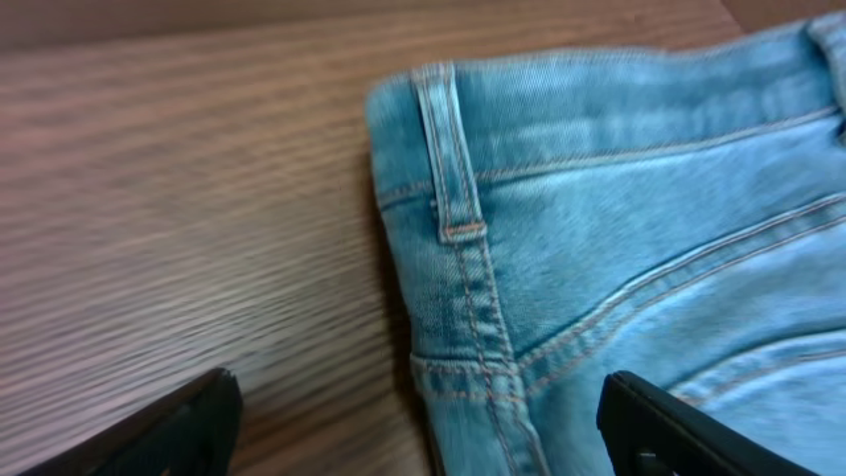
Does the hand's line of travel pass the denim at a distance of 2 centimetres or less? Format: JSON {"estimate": false}
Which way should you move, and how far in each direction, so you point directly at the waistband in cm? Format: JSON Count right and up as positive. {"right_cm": 4.5, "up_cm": 5.3}
